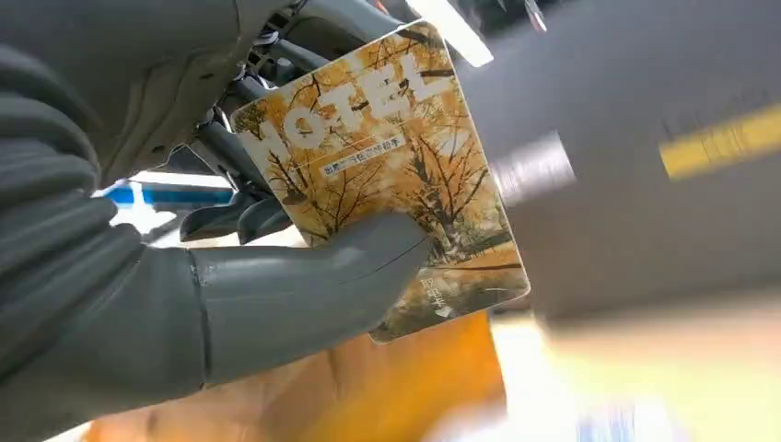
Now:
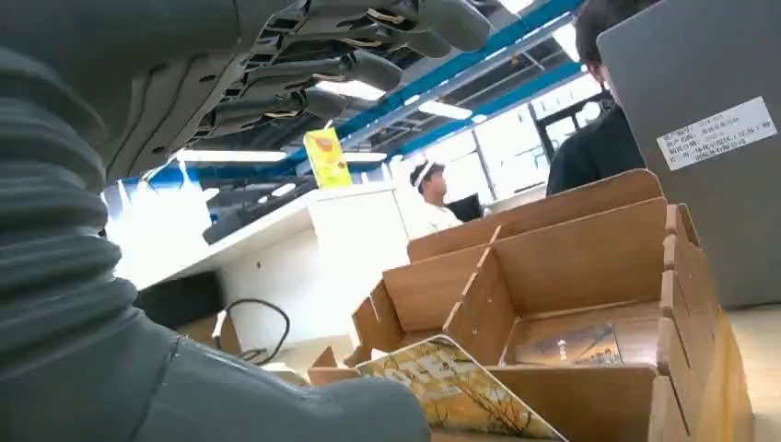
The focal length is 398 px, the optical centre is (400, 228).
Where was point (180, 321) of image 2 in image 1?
hidden
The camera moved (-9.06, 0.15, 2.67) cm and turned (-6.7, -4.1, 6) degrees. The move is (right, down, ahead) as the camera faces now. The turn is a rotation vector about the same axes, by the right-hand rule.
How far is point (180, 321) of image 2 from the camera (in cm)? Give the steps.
In image 1: hidden, so can't triangulate
Depth by eye ≈ 90.2 cm
